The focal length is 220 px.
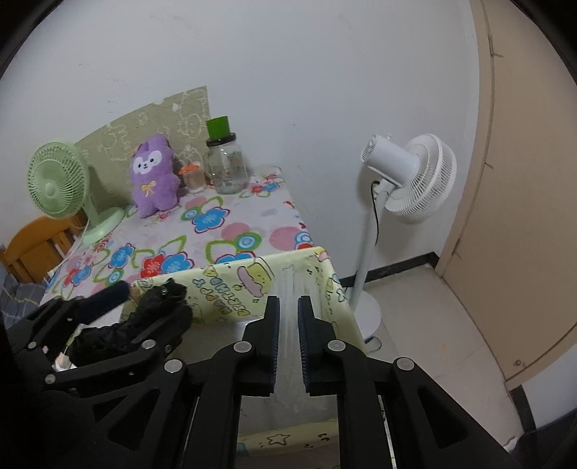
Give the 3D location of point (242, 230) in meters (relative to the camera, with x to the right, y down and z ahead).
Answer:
(-0.080, -0.030, 0.400)

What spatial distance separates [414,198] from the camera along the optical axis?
0.50m

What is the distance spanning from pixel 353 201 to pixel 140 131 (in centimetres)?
75.7

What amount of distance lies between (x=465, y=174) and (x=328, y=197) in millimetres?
729

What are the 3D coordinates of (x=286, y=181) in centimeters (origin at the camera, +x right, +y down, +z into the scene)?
(0.0, -20.9, 68.7)

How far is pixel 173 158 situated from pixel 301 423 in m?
0.68

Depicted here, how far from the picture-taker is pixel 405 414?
0.04 m

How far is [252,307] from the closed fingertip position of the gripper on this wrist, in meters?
0.10

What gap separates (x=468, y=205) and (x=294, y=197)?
2.776 ft

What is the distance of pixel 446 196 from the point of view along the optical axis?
0.44 metres

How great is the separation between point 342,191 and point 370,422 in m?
0.77

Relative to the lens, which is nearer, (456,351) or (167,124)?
(167,124)

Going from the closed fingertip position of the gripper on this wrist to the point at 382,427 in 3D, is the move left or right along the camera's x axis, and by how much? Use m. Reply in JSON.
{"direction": "right", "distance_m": 0.024}

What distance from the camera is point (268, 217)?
1.391 feet

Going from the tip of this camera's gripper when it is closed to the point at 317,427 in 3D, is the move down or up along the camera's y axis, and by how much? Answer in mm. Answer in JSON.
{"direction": "down", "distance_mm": 69}

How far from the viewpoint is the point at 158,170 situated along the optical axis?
47.3cm

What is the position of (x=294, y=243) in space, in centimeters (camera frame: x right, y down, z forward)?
(1.3, -0.6, 35.8)

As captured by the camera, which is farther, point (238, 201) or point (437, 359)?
point (437, 359)

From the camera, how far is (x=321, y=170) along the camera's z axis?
2.245 ft

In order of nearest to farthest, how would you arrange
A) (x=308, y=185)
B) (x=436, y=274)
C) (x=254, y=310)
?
(x=254, y=310) → (x=308, y=185) → (x=436, y=274)

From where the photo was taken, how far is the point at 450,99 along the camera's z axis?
53.8cm

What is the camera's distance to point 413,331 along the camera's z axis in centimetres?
91.1

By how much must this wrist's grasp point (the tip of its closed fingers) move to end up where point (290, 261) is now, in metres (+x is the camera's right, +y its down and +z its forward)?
(0.002, -0.024, 0.070)

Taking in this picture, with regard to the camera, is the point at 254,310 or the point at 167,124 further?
the point at 167,124

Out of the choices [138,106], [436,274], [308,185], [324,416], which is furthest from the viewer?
[436,274]

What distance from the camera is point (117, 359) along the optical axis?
2.90 inches

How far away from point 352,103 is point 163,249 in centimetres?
64.6
